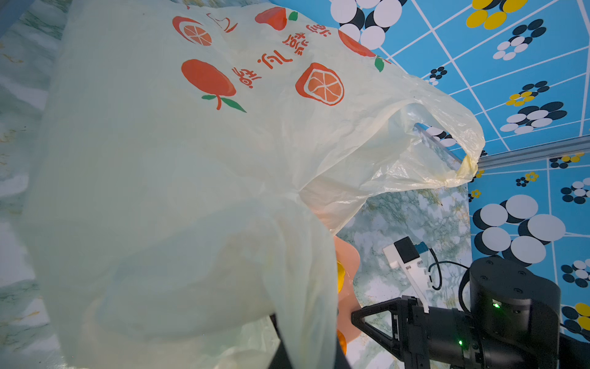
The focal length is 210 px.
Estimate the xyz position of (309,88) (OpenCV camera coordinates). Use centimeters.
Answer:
(0.2, -7.8, 20.7)

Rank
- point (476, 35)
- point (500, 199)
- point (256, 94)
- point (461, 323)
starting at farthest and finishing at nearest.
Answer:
point (500, 199), point (476, 35), point (461, 323), point (256, 94)

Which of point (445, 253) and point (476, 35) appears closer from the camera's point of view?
point (476, 35)

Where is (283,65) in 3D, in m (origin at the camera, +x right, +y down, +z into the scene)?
(-0.027, -0.108, 0.224)

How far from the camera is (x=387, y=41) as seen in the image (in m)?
0.477

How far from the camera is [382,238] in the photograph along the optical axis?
483 mm

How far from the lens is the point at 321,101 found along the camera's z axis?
0.658ft

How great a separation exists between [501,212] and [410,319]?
71.6cm

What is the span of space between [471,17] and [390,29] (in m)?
0.148

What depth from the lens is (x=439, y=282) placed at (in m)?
0.573

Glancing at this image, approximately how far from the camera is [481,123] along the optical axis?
2.106 feet

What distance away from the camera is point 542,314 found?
0.200 m

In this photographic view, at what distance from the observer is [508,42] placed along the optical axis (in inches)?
16.84

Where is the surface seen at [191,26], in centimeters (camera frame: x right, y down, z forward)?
(-11.9, -13.8, 21.0)

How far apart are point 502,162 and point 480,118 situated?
0.824 ft

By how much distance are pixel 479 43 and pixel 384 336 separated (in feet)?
1.837

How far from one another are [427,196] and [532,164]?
41.4cm

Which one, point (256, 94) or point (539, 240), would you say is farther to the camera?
point (539, 240)

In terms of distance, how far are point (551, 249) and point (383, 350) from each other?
0.601 meters

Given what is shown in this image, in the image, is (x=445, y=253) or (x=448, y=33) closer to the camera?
(x=448, y=33)

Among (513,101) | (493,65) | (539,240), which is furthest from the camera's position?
(539,240)

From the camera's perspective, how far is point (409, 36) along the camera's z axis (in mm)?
459

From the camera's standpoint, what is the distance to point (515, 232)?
0.675 m
